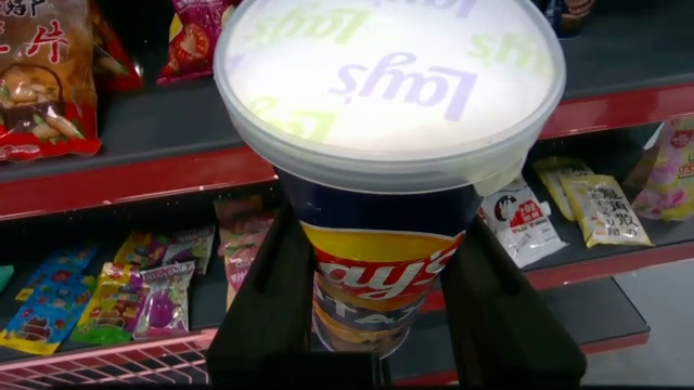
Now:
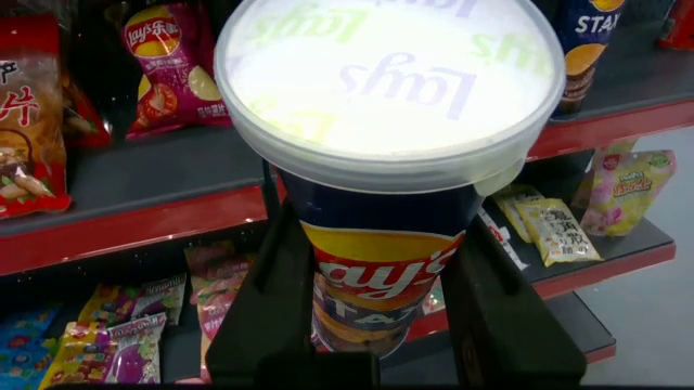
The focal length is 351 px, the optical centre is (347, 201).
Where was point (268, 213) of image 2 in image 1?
hidden
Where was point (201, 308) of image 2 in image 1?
[228, 260]
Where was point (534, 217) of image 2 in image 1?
[580, 193]
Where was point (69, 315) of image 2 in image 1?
[106, 256]
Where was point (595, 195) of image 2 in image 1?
[656, 174]
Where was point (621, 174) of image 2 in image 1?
[691, 154]
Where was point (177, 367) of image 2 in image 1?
[204, 313]
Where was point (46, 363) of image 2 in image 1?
[85, 298]
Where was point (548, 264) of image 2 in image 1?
[590, 245]
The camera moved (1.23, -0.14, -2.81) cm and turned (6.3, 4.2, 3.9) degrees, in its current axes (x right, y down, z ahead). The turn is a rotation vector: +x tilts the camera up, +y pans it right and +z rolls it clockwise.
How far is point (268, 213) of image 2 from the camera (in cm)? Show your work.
Same point in image 1: hidden, so can't triangulate
Depth by eye ≈ 40.0 cm
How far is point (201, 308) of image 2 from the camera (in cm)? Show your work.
Same point in image 1: (228, 260)
Lens distortion: small
Corrected for the turn = (228, 260) rotated by (-6.3, -4.2, -3.9) degrees = (201, 312)
Disparity in y = 312 - 308 = 4 px, too small to triangulate
Depth by eye ≈ 70.3 cm
